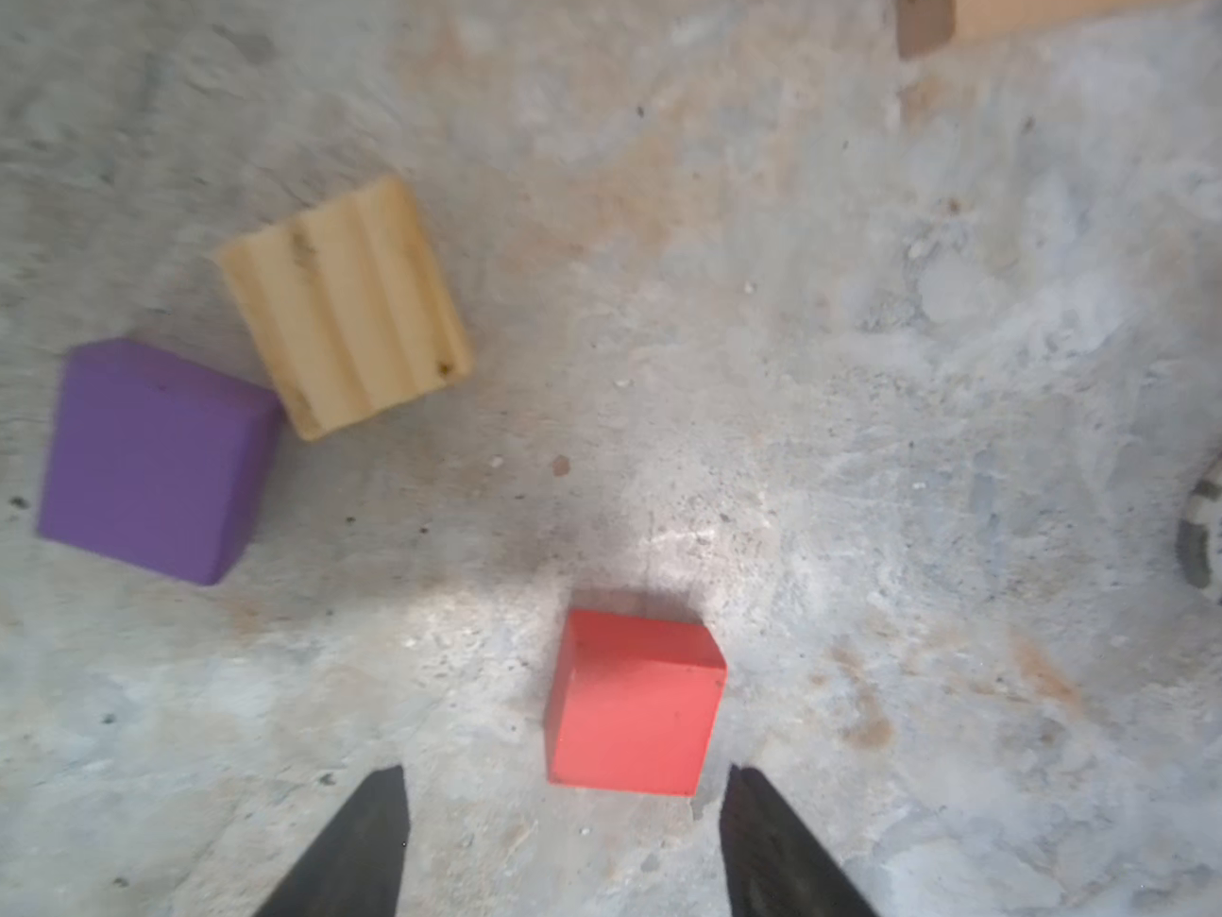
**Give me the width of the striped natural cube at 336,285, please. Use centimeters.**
3.0 cm.

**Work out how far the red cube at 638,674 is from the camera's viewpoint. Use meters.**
0.119 m.

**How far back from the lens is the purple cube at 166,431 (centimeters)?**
10.0 cm.

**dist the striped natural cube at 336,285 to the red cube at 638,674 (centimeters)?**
8.3 cm.

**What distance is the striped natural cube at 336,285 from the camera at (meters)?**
0.097 m.

